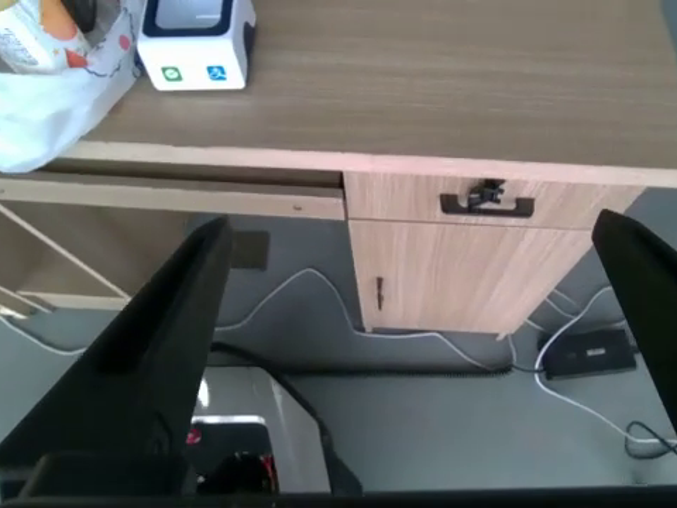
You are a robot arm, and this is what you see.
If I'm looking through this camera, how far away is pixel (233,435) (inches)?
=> ~35.5 inches
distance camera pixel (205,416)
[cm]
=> ~84.2 centimeters
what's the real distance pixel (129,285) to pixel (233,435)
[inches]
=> ~16.0 inches
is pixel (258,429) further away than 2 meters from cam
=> no
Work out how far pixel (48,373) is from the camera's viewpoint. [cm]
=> ~114.5 centimeters
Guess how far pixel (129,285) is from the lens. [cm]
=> ~105.2 centimeters
